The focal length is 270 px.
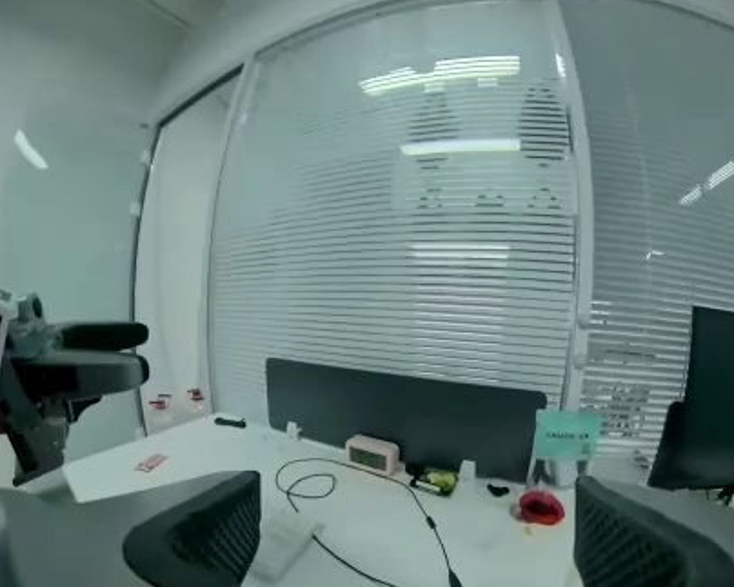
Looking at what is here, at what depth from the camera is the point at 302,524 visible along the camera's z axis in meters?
0.378

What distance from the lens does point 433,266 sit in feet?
2.243

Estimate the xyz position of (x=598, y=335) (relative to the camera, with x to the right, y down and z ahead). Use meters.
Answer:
(0.524, 0.077, 0.489)

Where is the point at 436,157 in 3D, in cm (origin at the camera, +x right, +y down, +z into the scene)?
(17.8, -37.3, 70.8)

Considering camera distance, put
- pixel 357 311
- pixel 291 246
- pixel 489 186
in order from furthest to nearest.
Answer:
pixel 291 246
pixel 357 311
pixel 489 186

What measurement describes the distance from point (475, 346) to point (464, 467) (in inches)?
12.01

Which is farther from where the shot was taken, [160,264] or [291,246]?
[160,264]

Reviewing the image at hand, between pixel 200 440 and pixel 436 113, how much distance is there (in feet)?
3.922

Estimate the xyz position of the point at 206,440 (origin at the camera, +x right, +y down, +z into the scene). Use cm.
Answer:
(-52.0, 43.6, 73.7)

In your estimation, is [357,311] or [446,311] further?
[357,311]

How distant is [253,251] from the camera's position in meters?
0.983

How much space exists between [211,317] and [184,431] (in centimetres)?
46.2

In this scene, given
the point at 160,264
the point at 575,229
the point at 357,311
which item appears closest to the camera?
the point at 575,229

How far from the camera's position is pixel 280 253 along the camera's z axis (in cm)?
92.1

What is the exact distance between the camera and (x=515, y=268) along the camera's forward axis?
59.4 cm

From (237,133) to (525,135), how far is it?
1.124 meters

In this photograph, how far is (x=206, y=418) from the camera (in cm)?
89.7

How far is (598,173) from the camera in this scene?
20.26 inches

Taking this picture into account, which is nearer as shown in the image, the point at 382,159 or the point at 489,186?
the point at 489,186

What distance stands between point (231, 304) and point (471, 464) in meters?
0.973

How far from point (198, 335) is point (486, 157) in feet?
4.012

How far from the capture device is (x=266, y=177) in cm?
99.3

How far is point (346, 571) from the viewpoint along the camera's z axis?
0.301 metres
